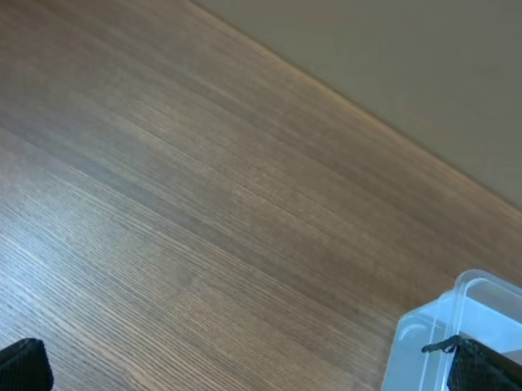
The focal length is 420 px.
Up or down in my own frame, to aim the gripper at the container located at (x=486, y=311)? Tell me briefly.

It's down in the gripper's frame.

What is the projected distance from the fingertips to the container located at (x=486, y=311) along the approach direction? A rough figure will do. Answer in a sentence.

The approach depth from the fingertips to the container located at (x=486, y=311) is about 8 inches.

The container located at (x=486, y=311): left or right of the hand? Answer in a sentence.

Relative to the gripper, the container located at (x=486, y=311) is on the right.

